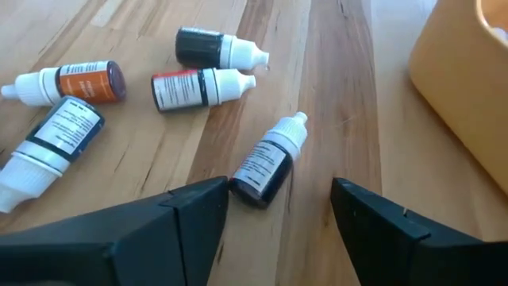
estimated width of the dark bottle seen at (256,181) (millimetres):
17
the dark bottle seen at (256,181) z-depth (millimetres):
98
